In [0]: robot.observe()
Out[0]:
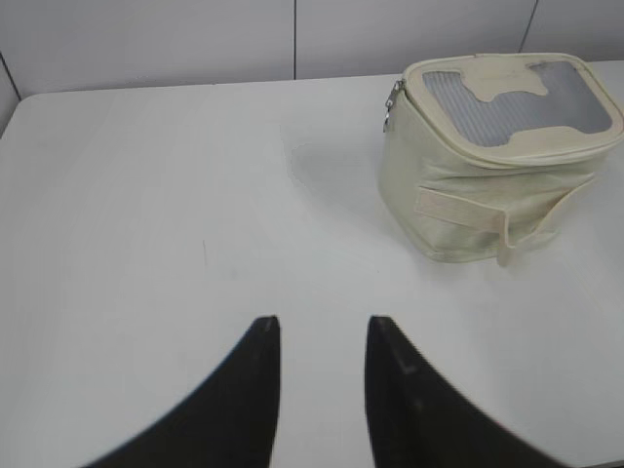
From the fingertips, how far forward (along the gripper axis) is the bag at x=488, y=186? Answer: 29.1 cm
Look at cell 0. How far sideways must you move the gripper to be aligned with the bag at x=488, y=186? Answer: Right 14.4 cm
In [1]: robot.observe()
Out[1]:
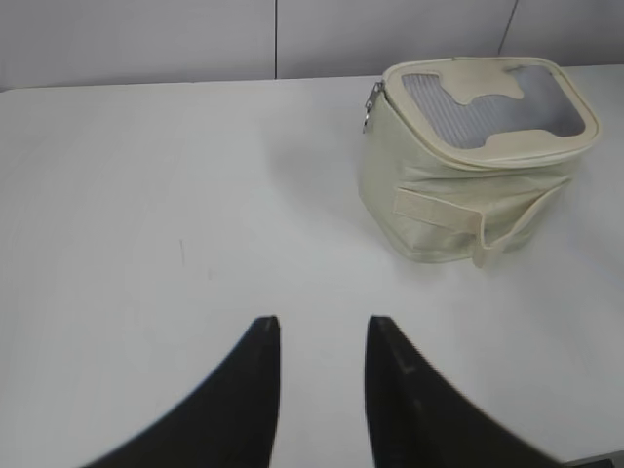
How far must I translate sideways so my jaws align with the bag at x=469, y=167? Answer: Right 12.1 cm
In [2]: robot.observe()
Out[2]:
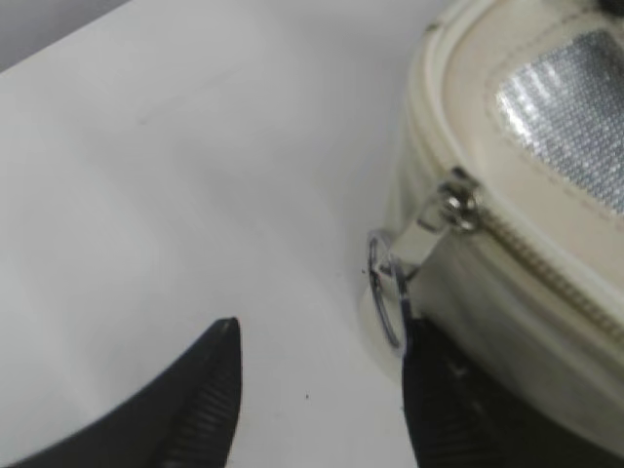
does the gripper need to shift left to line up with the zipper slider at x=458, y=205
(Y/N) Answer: N
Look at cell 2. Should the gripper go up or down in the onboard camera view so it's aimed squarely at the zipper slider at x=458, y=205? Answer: Up
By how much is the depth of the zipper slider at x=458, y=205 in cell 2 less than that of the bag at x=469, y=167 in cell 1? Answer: 30.2 cm
